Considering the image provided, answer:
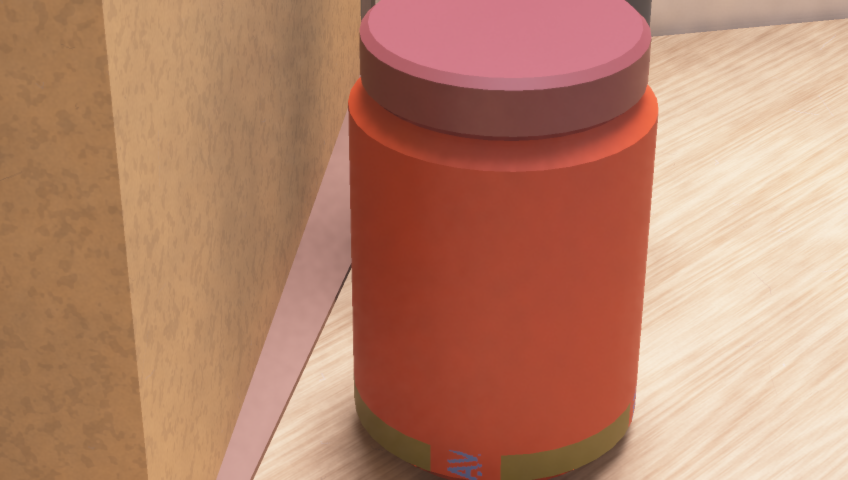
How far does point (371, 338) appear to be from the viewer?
1.351 feet

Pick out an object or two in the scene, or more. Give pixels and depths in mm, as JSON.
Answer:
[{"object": "jar", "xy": [500, 231], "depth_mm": 377}]

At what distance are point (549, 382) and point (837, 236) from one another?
6.53 inches

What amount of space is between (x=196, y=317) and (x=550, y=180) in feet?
0.283

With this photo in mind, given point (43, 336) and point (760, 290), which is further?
point (760, 290)

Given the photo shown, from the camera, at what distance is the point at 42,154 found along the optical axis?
316mm

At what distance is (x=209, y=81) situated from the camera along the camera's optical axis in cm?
38.6

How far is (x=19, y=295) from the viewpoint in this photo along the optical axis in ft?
1.092

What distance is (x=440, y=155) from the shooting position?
373 millimetres

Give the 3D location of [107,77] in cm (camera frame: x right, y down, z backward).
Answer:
(-5.7, -2.9, -30.7)

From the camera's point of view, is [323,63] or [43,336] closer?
[43,336]

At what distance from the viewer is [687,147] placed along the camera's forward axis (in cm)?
58.1

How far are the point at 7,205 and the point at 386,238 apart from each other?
0.324ft

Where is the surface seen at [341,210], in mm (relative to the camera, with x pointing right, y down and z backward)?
(-26, -9, -538)

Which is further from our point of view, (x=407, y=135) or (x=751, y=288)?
(x=751, y=288)

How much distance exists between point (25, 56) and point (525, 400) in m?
0.151

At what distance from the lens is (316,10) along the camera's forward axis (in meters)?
0.524

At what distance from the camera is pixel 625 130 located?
382 mm
